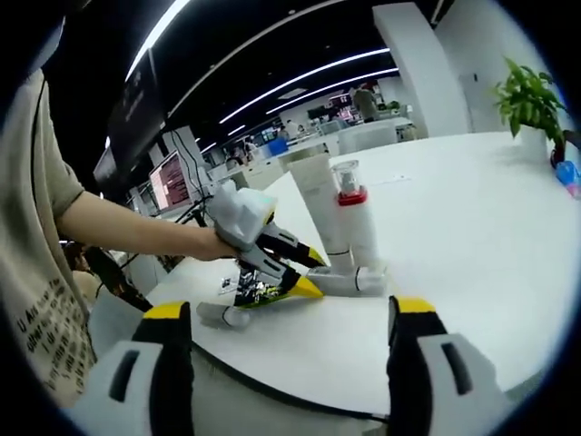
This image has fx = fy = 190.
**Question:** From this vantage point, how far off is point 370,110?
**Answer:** 309.1 cm

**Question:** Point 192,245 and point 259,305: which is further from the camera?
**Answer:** point 259,305

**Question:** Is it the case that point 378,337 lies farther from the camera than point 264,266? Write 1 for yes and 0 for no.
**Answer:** 0

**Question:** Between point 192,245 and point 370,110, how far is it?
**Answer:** 397.8 cm

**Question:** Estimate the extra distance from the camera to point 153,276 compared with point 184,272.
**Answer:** 113.4 cm

